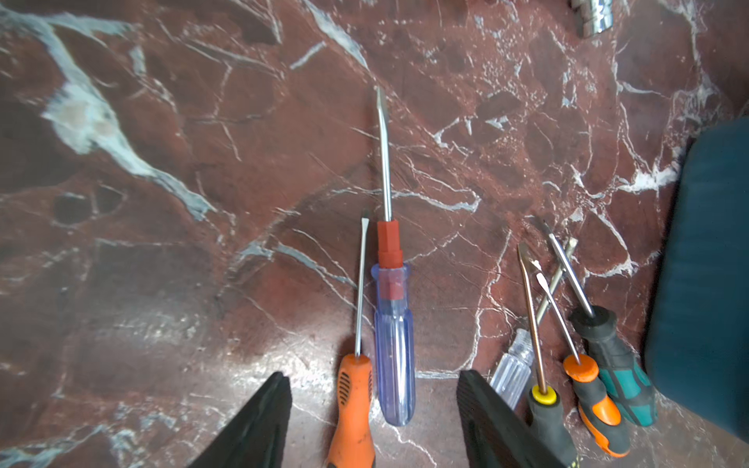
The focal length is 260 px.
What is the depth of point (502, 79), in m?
0.165
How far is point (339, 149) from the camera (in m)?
0.137
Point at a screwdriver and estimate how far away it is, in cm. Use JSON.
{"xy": [393, 319], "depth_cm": 13.9}
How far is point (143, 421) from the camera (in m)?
0.118
